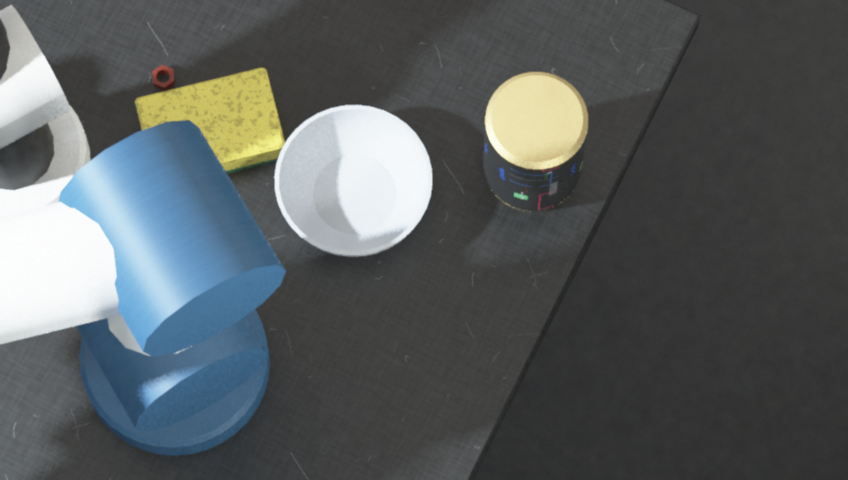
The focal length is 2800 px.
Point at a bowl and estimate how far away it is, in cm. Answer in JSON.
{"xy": [353, 180], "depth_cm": 211.1}
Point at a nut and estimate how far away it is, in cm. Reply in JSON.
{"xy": [161, 71], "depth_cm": 213.6}
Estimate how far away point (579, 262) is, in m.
2.108
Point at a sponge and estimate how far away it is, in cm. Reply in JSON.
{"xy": [224, 117], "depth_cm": 209.8}
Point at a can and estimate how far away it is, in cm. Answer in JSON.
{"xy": [534, 141], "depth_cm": 200.7}
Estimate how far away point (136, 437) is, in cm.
202.5
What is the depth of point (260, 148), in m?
2.090
